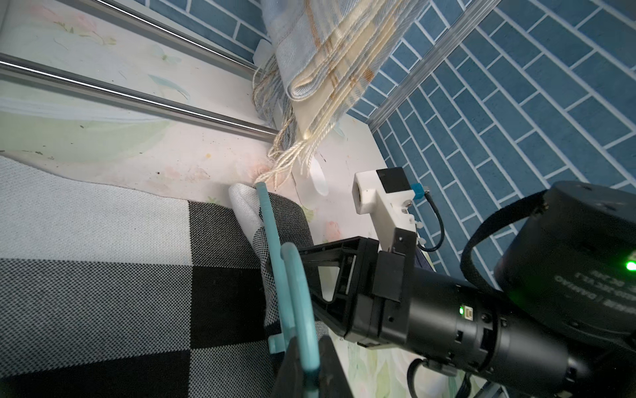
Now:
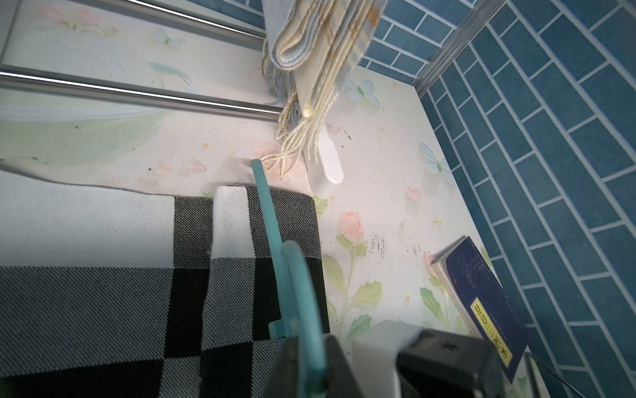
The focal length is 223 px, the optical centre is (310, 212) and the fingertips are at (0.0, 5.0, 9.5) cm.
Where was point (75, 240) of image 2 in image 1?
[95, 236]
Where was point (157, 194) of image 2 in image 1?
[170, 197]
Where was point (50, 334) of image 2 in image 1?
[76, 328]
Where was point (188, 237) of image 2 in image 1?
[203, 238]
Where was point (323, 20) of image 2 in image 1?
[330, 70]
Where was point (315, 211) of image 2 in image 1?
[306, 219]
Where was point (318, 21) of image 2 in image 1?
[327, 70]
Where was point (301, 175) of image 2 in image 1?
[291, 188]
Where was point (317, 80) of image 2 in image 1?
[319, 112]
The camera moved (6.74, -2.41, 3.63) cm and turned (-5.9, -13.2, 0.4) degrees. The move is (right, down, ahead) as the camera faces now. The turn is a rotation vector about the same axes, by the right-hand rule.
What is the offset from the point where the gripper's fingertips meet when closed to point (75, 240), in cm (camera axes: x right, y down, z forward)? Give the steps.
Match in image 1: (95, 236)
Lens distortion: small
Corrected for the turn = (95, 236) rotated by (5.9, 13.2, -0.4) degrees = (178, 212)
Shift in x = 178 - 75 = 103 px
Pixels from centre = 178 - 310 = -132 px
Depth = (focal length * move right - pixels from centre * move ahead) / shift = (223 * 6.74 - (-132) * 3.63) / 103 = (1503.02 - (-479.16)) / 103 = 1982.18 / 103 = 19.2 cm
Right of the camera ~ -20.4 cm
Down from the camera ~ 2.2 cm
Offset = (right, down, depth) - fingertips = (-20.4, 2.2, 19.2) - (0.0, 5.0, 9.5) = (-20.4, -2.8, 9.7) cm
Between the fingers? no
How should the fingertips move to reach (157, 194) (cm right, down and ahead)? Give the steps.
Match in image 1: (170, 197)
Lens distortion: small
Corrected for the turn = (170, 197) rotated by (5.9, 13.2, -0.4) degrees = (232, 177)
Shift in x = 232 - 157 = 75 px
Pixels from centre = 232 - 310 = -78 px
Depth = (focal length * move right - pixels from centre * move ahead) / shift = (223 * 6.74 - (-78) * 3.63) / 75 = (1503.02 - (-283.14)) / 75 = 1786.16 / 75 = 23.8 cm
Right of the camera = (x - centre x) * depth / focal length = (157 - 310) * 23.8 / 223 = -16.3 cm
Down from the camera = (y - centre y) * depth / focal length = (194 - 212) * 23.8 / 223 = -1.9 cm
Offset = (right, down, depth) - fingertips = (-16.3, -1.9, 23.8) - (0.0, 5.0, 9.5) = (-16.3, -6.9, 14.3) cm
Between the fingers? no
